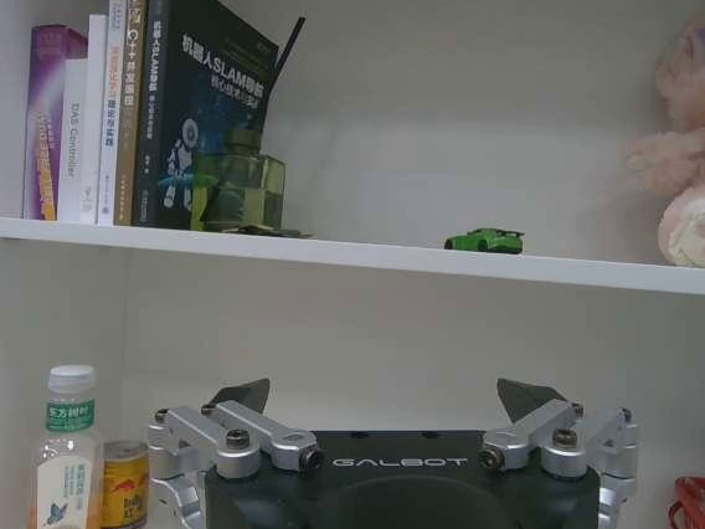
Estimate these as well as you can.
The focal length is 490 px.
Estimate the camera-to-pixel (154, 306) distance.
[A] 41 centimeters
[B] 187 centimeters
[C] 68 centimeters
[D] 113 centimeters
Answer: [C]
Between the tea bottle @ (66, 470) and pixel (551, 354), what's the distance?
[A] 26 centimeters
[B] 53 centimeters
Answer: [B]
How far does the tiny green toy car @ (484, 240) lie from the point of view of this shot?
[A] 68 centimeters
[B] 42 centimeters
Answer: [B]
